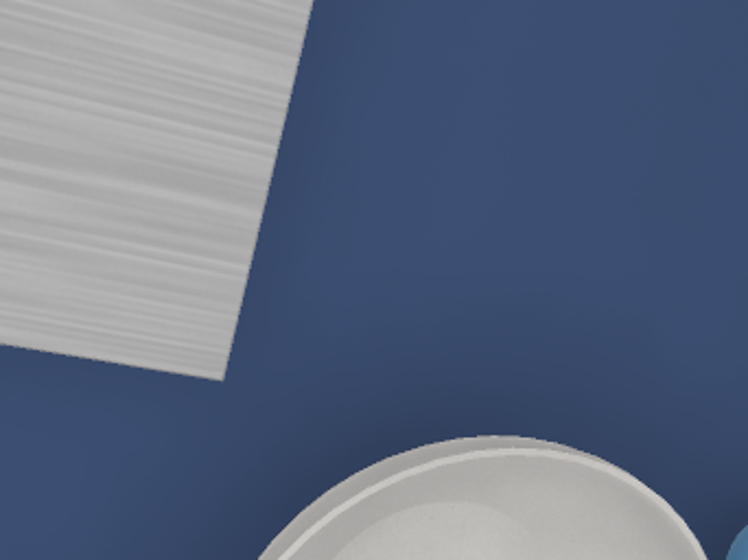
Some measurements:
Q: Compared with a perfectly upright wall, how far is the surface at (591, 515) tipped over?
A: 51 degrees
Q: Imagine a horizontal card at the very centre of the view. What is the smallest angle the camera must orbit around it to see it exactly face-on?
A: 20 degrees
